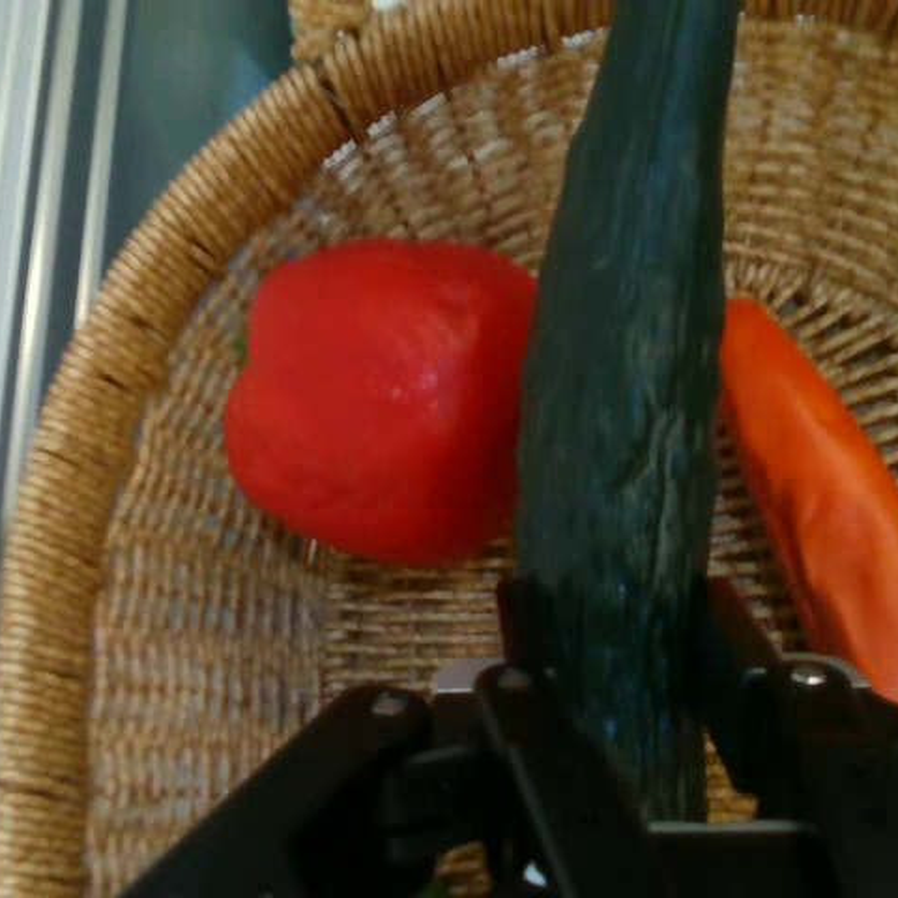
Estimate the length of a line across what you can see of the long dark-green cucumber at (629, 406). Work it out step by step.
Real size ≈ 2.9 cm
Opposite edges: (524, 402), (715, 410)
Size in the image = sqrt((715 - 524)^2 + (410 - 402)^2) = 191 px
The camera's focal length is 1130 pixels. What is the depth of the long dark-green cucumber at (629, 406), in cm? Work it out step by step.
Distance = focal length * real size / size in the image = 1130 * 2.9 / 191 = 17.2 cm
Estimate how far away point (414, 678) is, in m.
0.279
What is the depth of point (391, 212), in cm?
27.8
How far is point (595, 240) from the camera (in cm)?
16.7
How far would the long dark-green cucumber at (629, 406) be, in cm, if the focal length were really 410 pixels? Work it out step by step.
Distance = focal length * real size / size in the image = 410 * 2.9 / 191 = 6.2 cm
